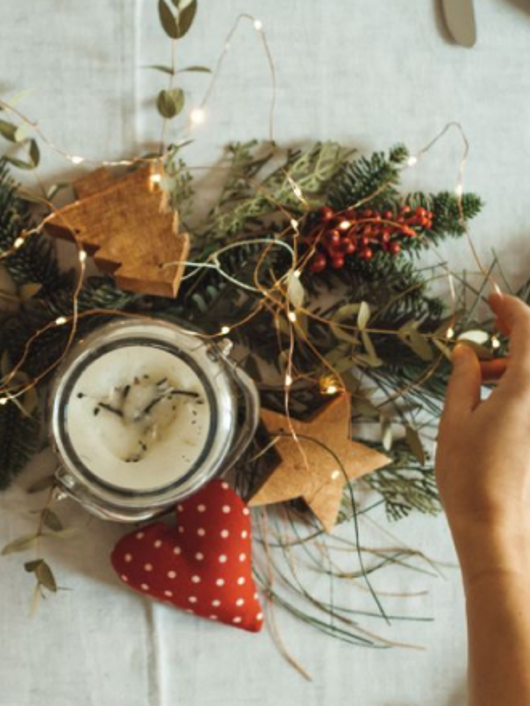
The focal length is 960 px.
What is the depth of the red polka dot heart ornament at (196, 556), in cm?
76.9
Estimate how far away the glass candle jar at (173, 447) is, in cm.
68.0
